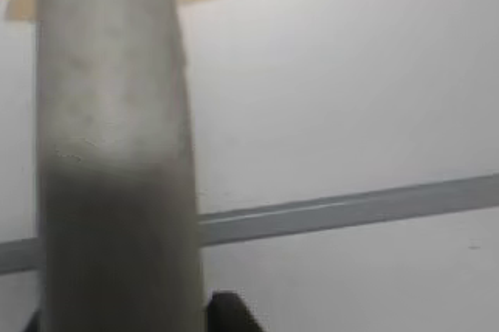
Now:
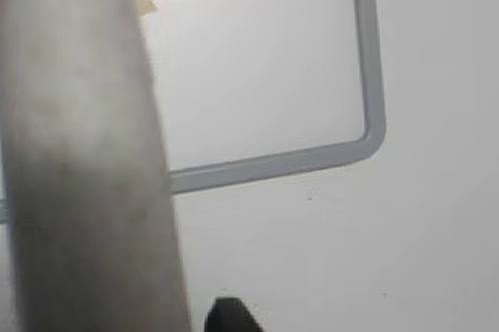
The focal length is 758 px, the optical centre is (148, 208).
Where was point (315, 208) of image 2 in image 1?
[478, 263]
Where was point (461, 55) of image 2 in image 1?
out of view
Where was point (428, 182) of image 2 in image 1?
out of view
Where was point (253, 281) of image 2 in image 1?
out of view
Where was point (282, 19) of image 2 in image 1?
out of view
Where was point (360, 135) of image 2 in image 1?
out of view
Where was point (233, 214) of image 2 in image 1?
[356, 268]
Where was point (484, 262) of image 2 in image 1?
out of view
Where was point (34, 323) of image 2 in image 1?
on the gripper
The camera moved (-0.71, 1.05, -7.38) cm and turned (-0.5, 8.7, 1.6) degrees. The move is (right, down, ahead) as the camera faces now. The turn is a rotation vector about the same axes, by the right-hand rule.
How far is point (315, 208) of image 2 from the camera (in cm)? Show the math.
In image 1: (478, 263)
Lens distortion: small
Without the rotation = (478, 263) rotated by (0.5, -8.7, -1.6) degrees = (350, 246)
Disparity in y = 246 − 208 = 38 px
Pixels from centre = 246 − 208 = 38 px
Depth = (focal length × move down − pixels from centre × move ahead) ÷ disparity = (758 × 1.05 − 38 × (-7.38)) ÷ 38 = (795.9 − (-280.44)) ÷ 38 = 1076.34 ÷ 38 = 28.3 cm
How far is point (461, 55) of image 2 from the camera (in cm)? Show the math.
In image 1: out of view, so can't triangulate
Estimated depth ≈ 28.2 cm
